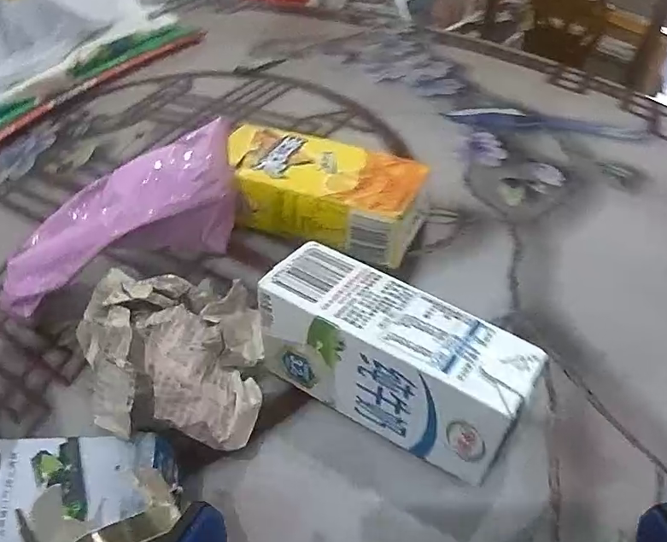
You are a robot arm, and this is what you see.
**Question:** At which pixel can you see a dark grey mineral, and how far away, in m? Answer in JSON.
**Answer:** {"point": null, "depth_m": null}

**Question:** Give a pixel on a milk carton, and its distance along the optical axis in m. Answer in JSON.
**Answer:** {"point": [405, 363], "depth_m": 0.178}

